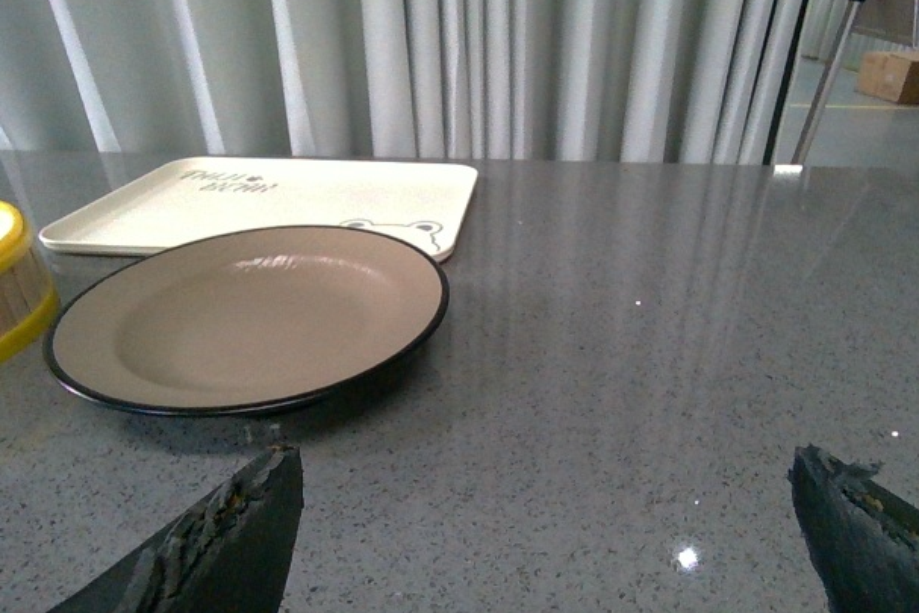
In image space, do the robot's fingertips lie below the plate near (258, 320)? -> Yes.
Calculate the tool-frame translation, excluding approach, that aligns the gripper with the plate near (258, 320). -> Move 15.7 cm left and 12.3 cm down.
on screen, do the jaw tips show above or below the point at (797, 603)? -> In the frame, the jaw tips are above the point at (797, 603).
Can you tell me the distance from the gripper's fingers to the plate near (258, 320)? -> 33.3 cm, roughly.
